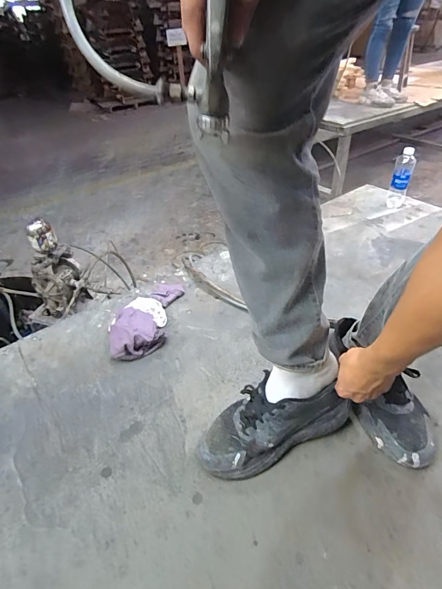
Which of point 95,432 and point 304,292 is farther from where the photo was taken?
point 95,432

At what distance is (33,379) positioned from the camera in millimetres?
782

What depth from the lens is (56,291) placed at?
3.824 ft

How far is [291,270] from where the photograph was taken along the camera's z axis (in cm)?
47.5

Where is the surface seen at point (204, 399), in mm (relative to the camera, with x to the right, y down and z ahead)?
(-35, 218, 722)

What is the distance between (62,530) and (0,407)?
0.30 meters

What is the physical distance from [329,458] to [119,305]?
25.28 inches

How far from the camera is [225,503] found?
0.56 metres

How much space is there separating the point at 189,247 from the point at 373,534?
195.5cm

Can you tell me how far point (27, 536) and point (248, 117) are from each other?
68.4 cm

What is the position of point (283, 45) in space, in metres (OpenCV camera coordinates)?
(0.063, -0.248, 0.347)

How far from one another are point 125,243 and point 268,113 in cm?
210.7

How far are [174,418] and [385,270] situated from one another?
73.8 centimetres

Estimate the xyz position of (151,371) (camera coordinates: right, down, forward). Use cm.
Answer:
(-15.7, 17.4, 78.6)

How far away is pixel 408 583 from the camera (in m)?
0.47

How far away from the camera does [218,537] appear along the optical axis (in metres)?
0.53

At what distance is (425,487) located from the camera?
1.866 ft

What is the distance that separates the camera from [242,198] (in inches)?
16.50

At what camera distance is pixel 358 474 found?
59.2cm

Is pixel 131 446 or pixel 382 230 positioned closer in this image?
pixel 131 446

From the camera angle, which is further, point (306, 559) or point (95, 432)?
point (95, 432)

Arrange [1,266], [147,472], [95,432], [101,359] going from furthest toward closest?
[1,266]
[101,359]
[95,432]
[147,472]

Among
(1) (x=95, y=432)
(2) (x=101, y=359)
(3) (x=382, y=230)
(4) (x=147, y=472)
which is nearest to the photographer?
(4) (x=147, y=472)
